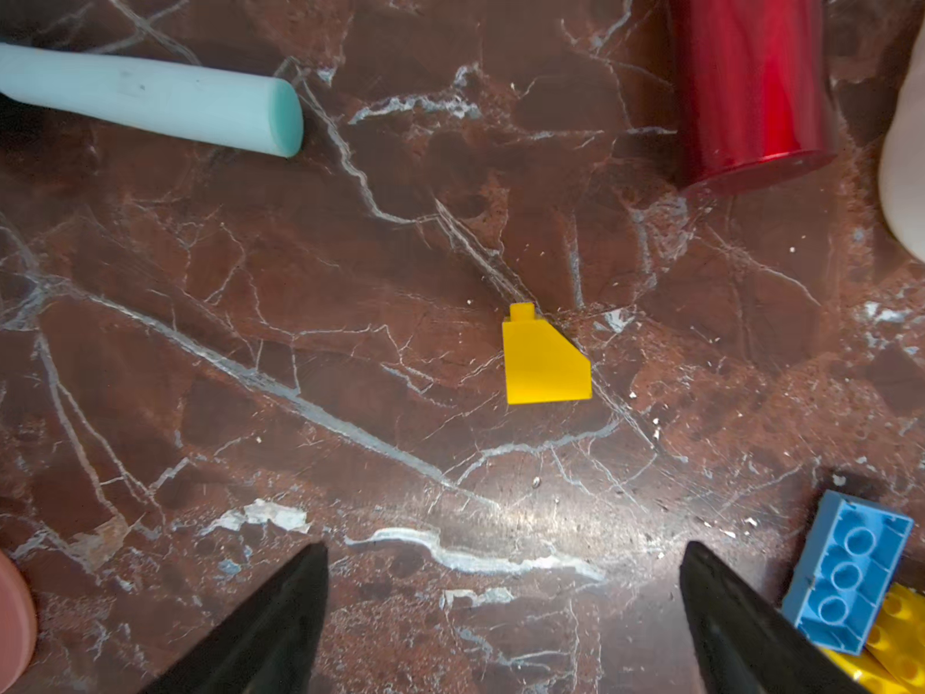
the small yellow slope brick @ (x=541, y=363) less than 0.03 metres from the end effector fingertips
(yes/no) no
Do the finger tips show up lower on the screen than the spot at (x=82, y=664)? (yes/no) no
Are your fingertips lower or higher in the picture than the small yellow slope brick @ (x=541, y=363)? lower
